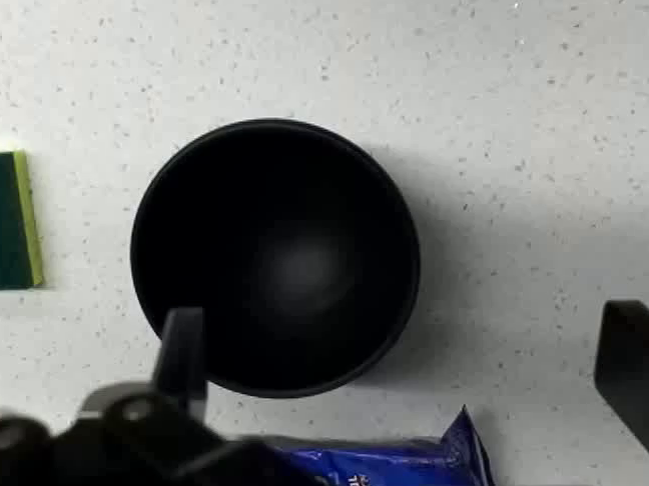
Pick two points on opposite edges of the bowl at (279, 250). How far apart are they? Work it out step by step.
True span ≈ 12.1 cm
Edges: (168, 160), (386, 353)
Span in pixels = √((386 - 168)² + (353 - 160)²) = 291 px
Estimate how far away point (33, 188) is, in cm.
37.6
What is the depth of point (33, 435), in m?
0.108
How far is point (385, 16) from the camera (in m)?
0.330
